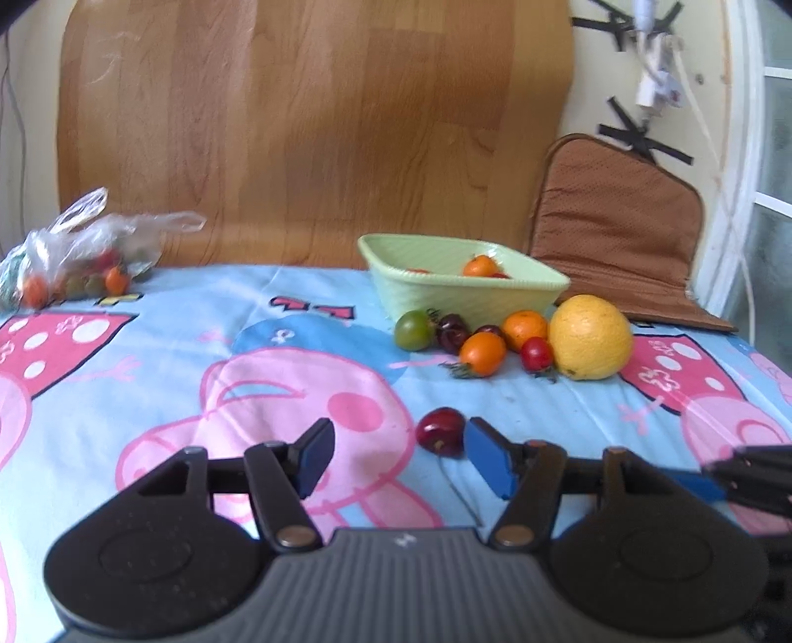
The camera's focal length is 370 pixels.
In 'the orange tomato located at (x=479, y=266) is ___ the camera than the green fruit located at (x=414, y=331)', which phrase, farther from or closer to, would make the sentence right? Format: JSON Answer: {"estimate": "farther from"}
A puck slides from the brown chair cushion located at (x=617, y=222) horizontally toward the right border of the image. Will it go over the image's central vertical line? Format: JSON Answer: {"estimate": "no"}
